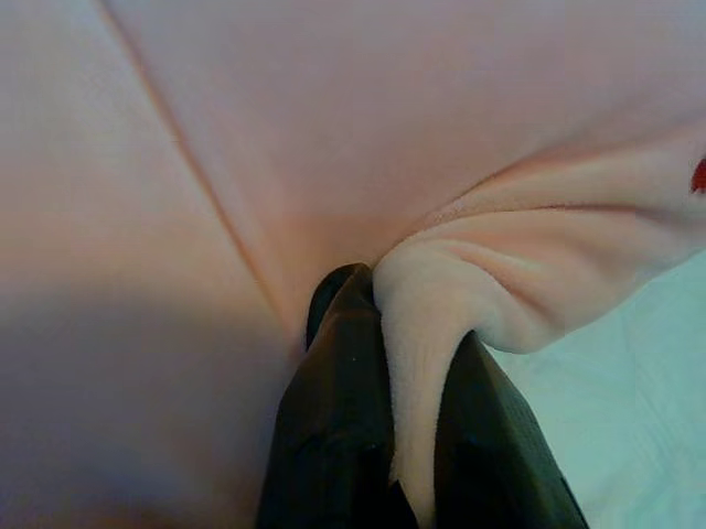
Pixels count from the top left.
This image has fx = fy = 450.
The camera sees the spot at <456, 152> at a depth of 8.8 cm.
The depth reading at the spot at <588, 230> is 8.6 cm.
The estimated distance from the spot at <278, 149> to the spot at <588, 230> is 6.2 cm.
